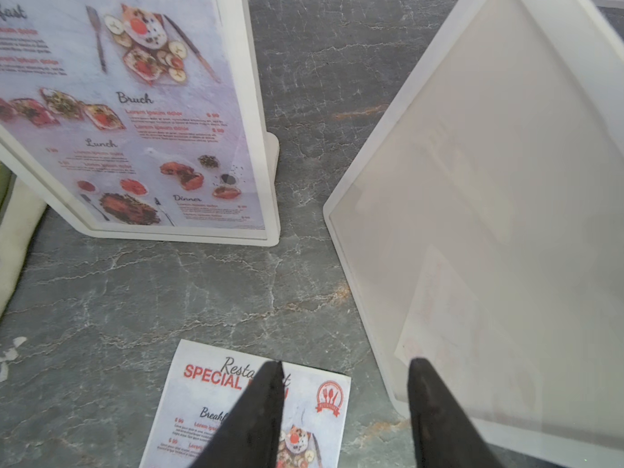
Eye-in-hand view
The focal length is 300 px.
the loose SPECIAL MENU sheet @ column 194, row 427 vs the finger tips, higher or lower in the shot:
Lower.
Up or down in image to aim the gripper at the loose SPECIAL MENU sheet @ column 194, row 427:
Down.
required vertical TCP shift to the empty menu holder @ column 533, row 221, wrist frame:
Up by 3.3 cm.
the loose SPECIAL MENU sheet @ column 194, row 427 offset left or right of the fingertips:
Left by 10.9 cm.
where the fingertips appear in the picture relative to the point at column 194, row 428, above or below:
Above.
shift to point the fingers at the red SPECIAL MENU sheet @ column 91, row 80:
Left by 12.2 cm / up by 7.3 cm.
